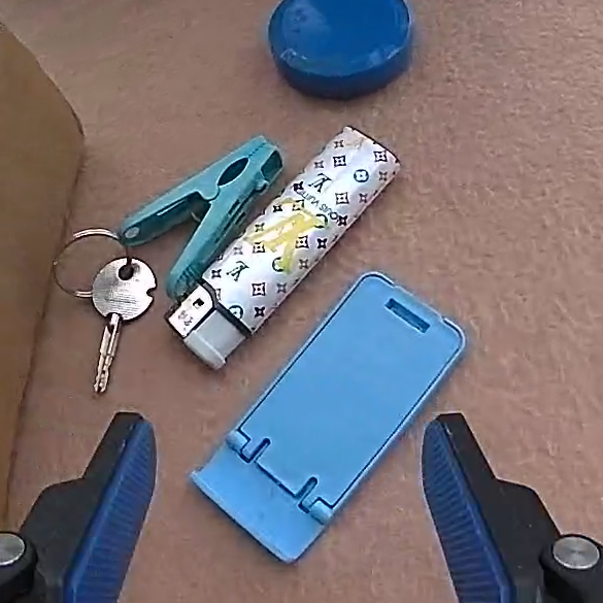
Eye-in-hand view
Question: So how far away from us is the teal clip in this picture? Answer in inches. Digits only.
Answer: 7.5

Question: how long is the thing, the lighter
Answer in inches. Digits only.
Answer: 3.2

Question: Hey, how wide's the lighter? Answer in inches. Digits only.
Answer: 0.8

